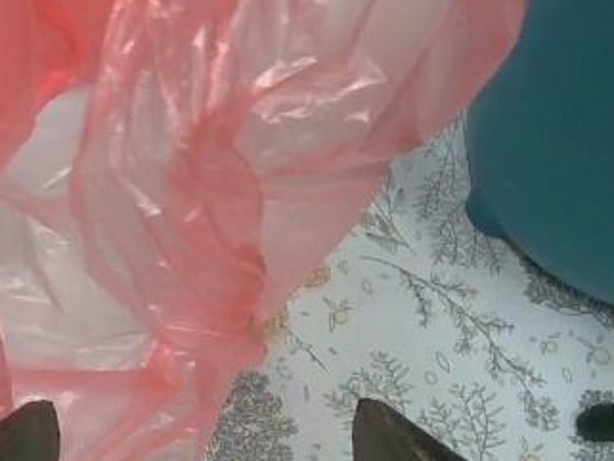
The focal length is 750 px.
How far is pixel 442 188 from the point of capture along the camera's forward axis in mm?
449

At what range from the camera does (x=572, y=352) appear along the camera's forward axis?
0.402 meters

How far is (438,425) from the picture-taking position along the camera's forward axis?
14.67 inches

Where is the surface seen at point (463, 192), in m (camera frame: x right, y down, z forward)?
(0.088, -0.021, 0.449)

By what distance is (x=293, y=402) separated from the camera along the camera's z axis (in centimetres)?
37.0

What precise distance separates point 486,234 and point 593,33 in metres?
0.155

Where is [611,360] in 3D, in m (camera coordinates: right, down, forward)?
(0.155, 0.068, 0.402)

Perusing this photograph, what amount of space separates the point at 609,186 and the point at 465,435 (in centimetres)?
13.2

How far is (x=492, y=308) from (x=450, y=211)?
6.3cm

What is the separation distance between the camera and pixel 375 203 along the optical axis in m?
0.439

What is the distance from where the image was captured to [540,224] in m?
0.382

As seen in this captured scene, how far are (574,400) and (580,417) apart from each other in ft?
0.036

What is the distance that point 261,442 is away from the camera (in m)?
0.357

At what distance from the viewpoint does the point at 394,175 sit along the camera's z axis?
45.1cm

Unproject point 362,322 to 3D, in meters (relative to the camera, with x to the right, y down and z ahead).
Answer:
(0.028, 0.048, 0.398)

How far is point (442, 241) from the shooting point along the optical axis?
0.430m
